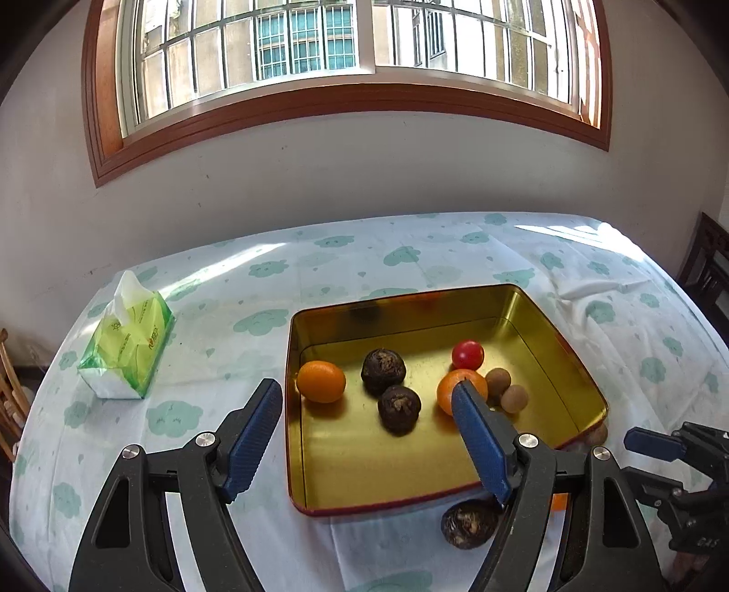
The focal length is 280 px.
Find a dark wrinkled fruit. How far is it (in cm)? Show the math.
Pixel: (398, 405)
Edge pixels: (377, 402), (418, 416)
Apparent size = √((418 - 377)² + (416 - 402)²) = 43 px
Real size ≈ 3.4 cm
Depth = focal length · real size / apparent size = 280 · 3.4 / 43 = 22.1 cm
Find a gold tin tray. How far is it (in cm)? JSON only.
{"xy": [345, 465], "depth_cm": 18.7}
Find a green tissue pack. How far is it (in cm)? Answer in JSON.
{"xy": [137, 336], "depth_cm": 23.7}
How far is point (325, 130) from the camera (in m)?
0.510
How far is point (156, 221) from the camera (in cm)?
55.3
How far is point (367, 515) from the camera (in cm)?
15.6
